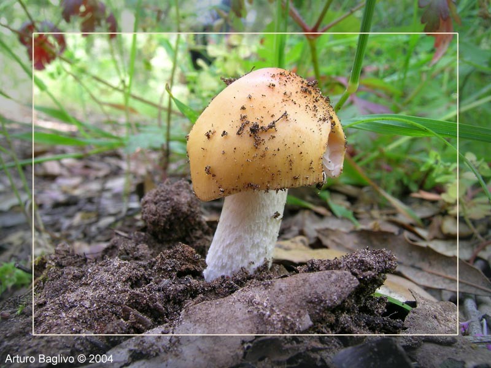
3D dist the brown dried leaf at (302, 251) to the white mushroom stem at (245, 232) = 44 millimeters
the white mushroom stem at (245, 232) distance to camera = 230 millimeters
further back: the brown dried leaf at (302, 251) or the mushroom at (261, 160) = the brown dried leaf
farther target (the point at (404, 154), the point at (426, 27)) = the point at (404, 154)
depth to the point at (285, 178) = 191 millimeters
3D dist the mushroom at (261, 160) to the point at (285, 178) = 13 millimeters
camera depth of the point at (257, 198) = 224 millimeters
